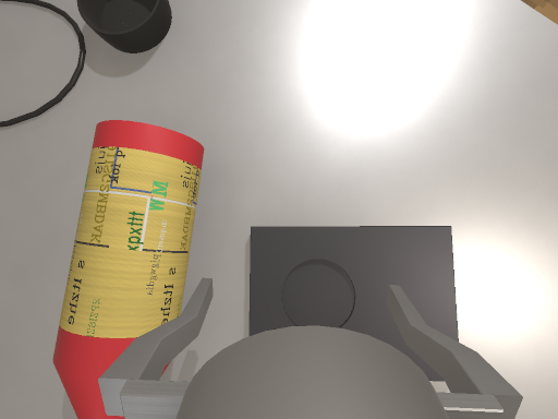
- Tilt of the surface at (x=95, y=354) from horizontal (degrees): 9
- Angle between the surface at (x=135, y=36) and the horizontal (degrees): 88
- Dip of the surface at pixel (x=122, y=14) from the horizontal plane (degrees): 0
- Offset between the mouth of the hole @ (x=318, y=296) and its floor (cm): 0.4
